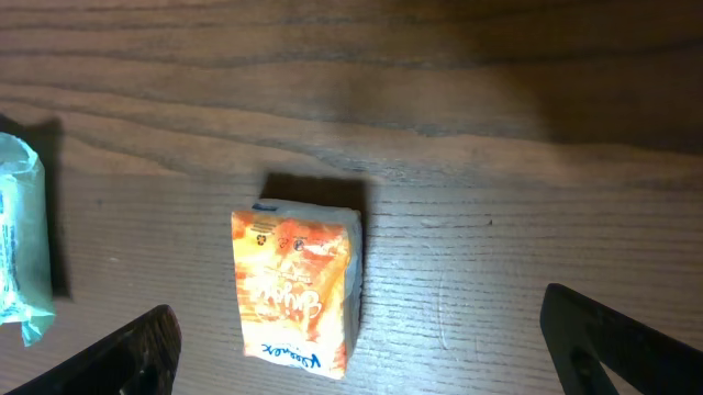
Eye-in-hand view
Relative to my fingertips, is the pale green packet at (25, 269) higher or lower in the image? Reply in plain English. The pale green packet at (25, 269) is higher in the image.
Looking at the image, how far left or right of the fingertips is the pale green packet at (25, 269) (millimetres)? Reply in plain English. The lateral move that lines the hand up with the pale green packet at (25, 269) is 182 millimetres left.
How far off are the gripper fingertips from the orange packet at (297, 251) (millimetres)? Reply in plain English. The straight-line distance between the gripper tips and the orange packet at (297, 251) is 52 millimetres.
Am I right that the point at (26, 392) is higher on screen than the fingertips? No.
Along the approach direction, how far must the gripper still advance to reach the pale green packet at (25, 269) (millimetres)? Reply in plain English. The along-axis distance from the fingertips to the pale green packet at (25, 269) works out to 90 millimetres.
